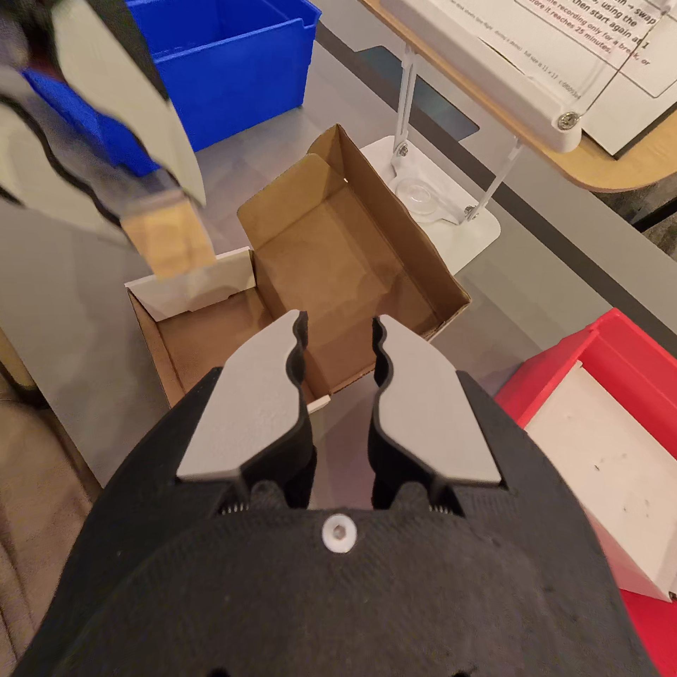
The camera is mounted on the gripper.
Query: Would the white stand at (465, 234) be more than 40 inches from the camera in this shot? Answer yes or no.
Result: No.
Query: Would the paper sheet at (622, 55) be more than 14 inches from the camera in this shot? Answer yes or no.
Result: No.
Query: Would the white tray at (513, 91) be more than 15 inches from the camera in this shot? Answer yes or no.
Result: No.
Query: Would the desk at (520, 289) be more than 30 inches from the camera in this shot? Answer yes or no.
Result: No.
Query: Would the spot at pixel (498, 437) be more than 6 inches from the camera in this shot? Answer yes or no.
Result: No.
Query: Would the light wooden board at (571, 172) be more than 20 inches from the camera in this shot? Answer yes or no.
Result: No.
